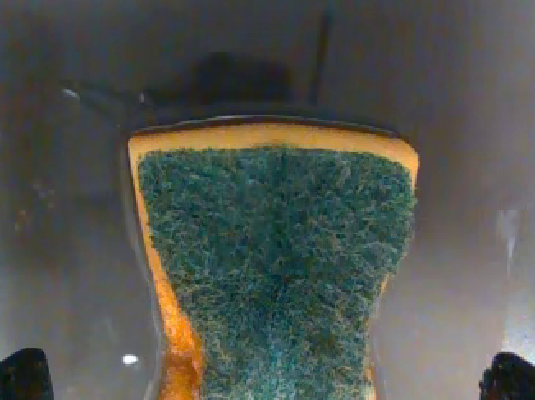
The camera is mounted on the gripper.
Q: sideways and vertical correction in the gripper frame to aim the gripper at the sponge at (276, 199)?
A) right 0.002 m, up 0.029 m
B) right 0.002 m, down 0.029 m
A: A) right 0.002 m, up 0.029 m
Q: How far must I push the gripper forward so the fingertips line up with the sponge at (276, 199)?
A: 0.015 m
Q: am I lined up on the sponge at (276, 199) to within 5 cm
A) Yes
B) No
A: A) Yes
